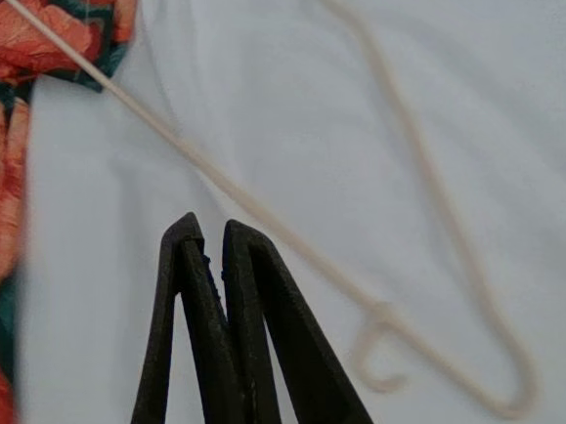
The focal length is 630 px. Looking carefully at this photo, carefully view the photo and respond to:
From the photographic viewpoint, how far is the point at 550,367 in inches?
11.18

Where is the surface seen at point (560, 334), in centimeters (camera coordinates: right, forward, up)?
(11.6, 28.9, -5.3)

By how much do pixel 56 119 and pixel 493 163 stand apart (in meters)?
0.218

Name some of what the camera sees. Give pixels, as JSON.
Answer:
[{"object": "hanger", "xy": [379, 316]}]

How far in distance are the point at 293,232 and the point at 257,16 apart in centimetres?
11.7

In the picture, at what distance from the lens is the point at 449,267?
0.972 feet

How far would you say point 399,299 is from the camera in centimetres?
29.1

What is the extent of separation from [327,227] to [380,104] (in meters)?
0.066

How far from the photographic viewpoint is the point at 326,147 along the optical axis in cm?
31.4

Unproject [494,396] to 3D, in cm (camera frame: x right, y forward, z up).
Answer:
(8.7, 27.9, -7.8)

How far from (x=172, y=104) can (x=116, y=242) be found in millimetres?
77

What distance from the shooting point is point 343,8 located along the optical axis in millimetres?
334

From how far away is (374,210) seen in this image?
0.304 metres

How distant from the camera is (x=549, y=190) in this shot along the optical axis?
308mm

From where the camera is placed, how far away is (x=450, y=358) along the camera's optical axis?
28.3cm
